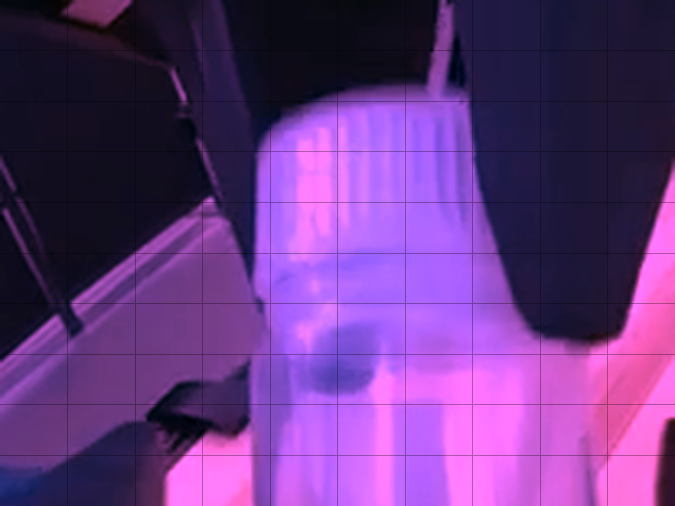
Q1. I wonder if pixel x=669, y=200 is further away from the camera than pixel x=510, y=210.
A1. yes

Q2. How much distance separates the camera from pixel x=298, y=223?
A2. 10.1 cm

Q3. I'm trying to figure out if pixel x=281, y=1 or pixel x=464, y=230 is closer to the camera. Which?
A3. pixel x=464, y=230

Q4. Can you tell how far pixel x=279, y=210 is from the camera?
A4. 10.4 cm

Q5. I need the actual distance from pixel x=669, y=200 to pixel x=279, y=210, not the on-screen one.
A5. 46.9 cm

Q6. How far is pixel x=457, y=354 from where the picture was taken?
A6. 9.2 cm

